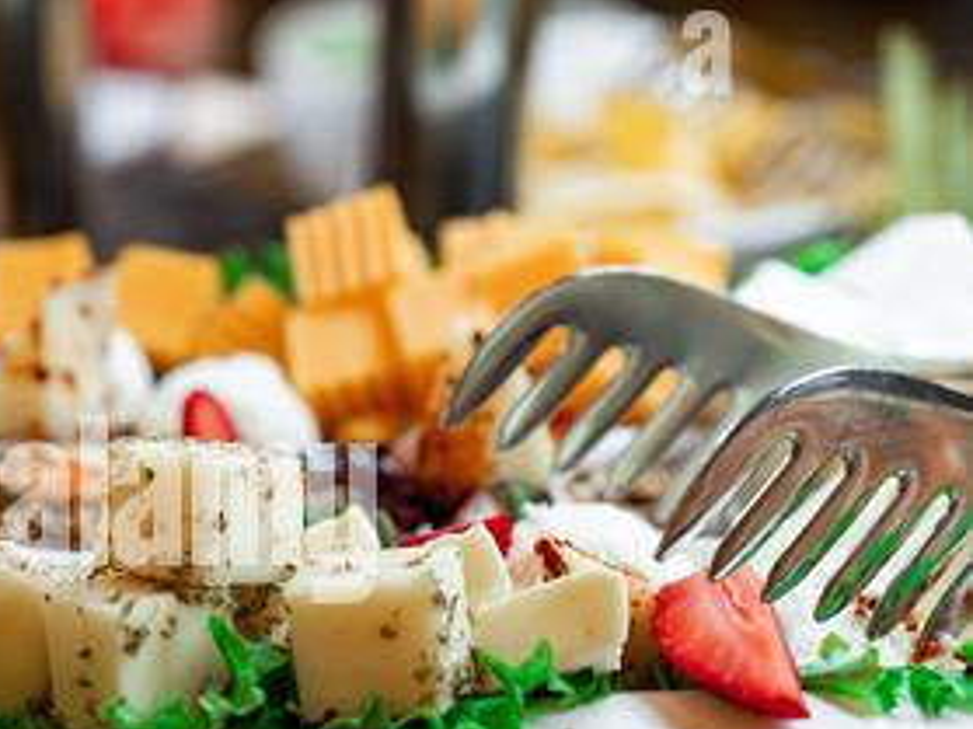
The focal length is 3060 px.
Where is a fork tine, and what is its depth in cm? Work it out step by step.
Location: (727, 476)
Endpoints: (657, 545), (793, 434)
Size in pixels = sqrt((793 - 657)^2 + (545 - 434)^2) = 176 px
Actual size: about 2.3 cm
Depth = focal length * actual size / size in pixels = 3060 * 2.3 / 176 = 40.0 cm
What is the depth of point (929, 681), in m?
0.403
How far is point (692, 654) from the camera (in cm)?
40.3
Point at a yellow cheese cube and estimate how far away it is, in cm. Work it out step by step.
Location: (165, 298)
Endpoints: (162, 249), (172, 364)
Size in pixels = sqrt((172 - 162)^2 + (364 - 249)^2) = 115 px
Actual size: about 2.1 cm
Depth = focal length * actual size / size in pixels = 3060 * 2.1 / 115 = 55.9 cm
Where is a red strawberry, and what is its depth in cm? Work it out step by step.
Location: (730, 643)
Endpoints: (671, 584), (807, 716)
Size in pixels = sqrt((807 - 671)^2 + (716 - 584)^2) = 190 px
Actual size: about 2.5 cm
Depth = focal length * actual size / size in pixels = 3060 * 2.5 / 190 = 40.3 cm
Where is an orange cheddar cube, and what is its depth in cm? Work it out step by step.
Location: (353, 245)
Endpoints: (294, 266), (409, 228)
Size in pixels = sqrt((409 - 294)^2 + (266 - 228)^2) = 121 px
Actual size: about 2.0 cm
Depth = focal length * actual size / size in pixels = 3060 * 2.0 / 121 = 50.6 cm
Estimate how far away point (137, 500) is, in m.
0.396
